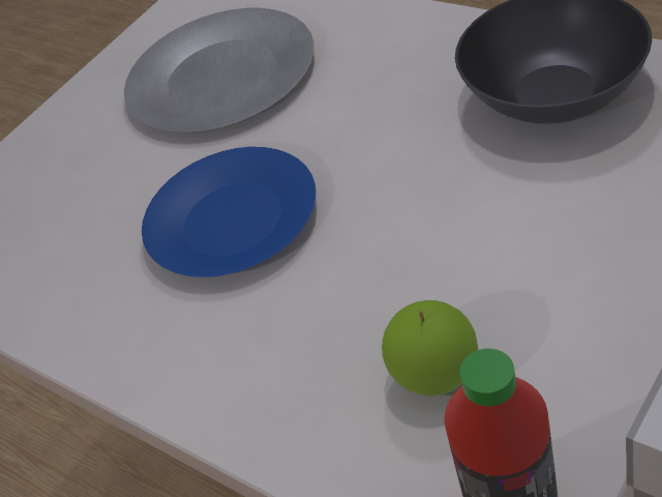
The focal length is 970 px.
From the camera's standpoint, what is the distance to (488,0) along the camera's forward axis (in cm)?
231.3

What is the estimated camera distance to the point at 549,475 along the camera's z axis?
1.940 ft

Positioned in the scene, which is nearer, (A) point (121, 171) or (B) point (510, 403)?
(B) point (510, 403)

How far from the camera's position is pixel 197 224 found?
0.90 metres

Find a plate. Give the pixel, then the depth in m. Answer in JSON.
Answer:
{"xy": [229, 211], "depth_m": 0.904}

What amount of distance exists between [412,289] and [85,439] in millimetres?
1068

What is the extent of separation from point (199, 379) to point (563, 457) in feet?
0.96

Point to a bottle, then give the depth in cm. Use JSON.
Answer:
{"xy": [500, 431], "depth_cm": 54.6}

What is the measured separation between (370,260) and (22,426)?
3.720 ft

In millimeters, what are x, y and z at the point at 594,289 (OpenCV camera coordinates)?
(204, 32, 754)

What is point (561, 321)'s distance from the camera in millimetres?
741

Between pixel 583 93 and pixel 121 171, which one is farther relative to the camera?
pixel 121 171

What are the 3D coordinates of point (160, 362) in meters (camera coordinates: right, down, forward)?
(-0.140, 0.094, 0.803)

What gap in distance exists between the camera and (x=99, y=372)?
811 mm

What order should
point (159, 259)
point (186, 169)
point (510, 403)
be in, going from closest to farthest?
point (510, 403), point (159, 259), point (186, 169)

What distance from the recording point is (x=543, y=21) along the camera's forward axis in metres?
0.95

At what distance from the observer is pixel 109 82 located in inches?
43.52

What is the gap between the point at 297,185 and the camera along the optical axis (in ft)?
2.93

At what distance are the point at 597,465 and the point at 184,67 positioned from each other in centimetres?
64.8

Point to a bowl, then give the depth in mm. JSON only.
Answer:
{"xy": [552, 57], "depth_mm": 947}
